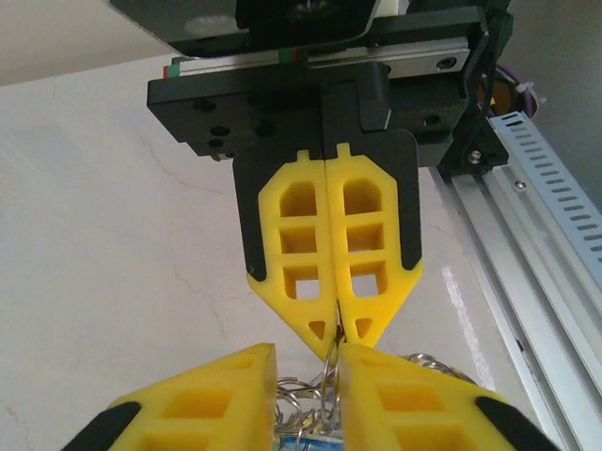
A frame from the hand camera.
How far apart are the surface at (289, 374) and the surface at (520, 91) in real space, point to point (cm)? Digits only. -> 40.6
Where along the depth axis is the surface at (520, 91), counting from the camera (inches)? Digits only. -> 16.9
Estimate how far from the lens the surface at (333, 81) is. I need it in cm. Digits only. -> 10.7
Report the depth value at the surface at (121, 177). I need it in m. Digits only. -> 0.440
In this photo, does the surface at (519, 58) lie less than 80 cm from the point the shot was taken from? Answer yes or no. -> Yes
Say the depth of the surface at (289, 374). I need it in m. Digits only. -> 0.286
